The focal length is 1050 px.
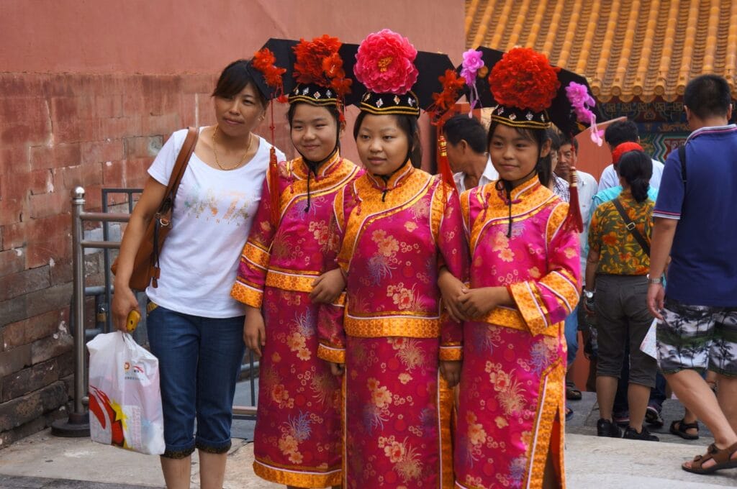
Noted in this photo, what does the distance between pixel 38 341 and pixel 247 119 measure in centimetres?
221

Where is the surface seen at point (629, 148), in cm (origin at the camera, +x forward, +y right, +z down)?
(654, 162, -60)

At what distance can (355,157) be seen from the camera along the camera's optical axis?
9852mm

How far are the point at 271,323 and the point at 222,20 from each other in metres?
4.12

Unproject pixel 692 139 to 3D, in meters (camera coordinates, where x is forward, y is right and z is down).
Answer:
(5.11, 1.57, -0.51)

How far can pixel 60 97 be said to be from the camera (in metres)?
5.60

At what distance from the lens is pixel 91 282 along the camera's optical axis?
5961 millimetres

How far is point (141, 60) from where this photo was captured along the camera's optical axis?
254 inches

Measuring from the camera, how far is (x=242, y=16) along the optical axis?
307 inches

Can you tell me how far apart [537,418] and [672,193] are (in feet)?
6.33

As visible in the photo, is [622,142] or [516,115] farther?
[622,142]

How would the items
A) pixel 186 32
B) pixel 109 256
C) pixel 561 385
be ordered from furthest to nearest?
1. pixel 186 32
2. pixel 109 256
3. pixel 561 385

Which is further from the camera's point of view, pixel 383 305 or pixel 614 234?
pixel 614 234

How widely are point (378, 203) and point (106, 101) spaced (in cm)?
293

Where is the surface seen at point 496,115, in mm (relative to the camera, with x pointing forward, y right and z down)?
(3633, 440, -445)

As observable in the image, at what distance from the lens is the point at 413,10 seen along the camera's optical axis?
37.7 feet

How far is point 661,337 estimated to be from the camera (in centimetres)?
512

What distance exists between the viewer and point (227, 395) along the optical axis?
159 inches

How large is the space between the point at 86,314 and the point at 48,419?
62 cm

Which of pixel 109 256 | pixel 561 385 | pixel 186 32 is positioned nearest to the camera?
pixel 561 385

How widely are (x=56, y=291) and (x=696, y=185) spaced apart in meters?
3.31

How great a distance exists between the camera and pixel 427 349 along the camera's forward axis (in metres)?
3.60

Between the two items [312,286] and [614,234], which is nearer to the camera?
[312,286]
